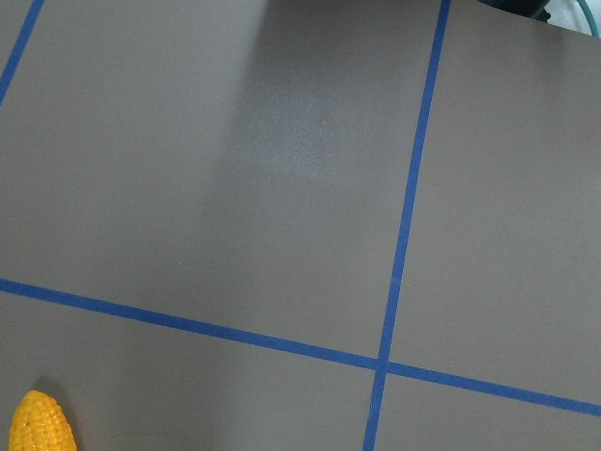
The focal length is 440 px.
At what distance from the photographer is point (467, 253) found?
17.25 inches

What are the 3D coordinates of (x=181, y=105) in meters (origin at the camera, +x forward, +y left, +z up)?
(0.431, 0.116, 0.117)

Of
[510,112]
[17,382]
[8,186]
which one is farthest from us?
[510,112]

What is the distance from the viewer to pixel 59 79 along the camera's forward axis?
421 mm

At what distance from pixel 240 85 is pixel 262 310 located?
0.222 meters

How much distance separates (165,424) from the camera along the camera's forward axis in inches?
14.82

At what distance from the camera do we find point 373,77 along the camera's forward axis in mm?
462

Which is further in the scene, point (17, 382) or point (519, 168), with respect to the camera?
point (519, 168)

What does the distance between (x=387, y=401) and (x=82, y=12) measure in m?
0.473

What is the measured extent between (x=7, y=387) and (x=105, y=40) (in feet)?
1.072

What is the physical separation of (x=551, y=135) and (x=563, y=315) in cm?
19.0

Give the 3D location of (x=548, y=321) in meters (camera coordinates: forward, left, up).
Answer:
(0.435, -0.244, -0.095)

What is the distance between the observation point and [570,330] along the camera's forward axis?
0.436 m

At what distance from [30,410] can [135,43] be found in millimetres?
339

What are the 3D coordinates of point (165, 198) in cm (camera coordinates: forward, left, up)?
(41.2, 12.5, 2.5)

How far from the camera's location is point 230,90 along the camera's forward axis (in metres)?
0.440

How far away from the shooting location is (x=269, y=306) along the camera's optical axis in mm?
405

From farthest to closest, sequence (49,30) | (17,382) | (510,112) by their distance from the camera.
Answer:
(510,112) > (49,30) > (17,382)

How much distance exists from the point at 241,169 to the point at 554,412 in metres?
0.376

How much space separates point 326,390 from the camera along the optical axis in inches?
15.65

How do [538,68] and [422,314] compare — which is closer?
[422,314]

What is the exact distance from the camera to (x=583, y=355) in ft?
1.421

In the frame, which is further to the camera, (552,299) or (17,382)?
(552,299)
